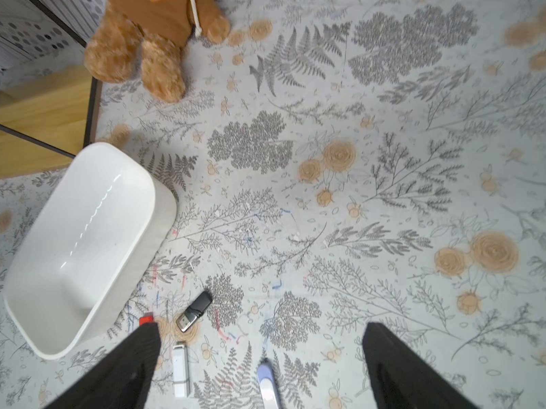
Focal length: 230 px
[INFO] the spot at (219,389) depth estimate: 10.8 inches
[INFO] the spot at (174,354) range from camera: 11.5 inches
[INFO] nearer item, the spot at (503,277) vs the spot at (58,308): the spot at (503,277)
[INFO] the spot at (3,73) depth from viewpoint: 20.1 inches
